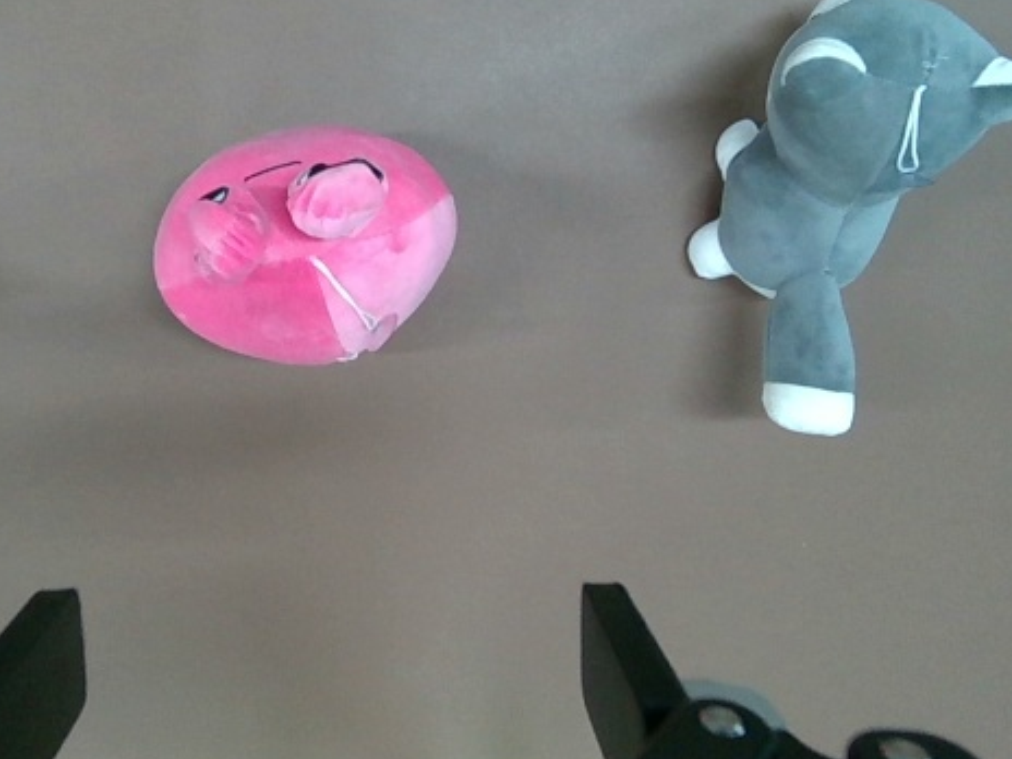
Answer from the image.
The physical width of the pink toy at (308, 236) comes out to 179 millimetres.
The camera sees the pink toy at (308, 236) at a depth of 454 millimetres.
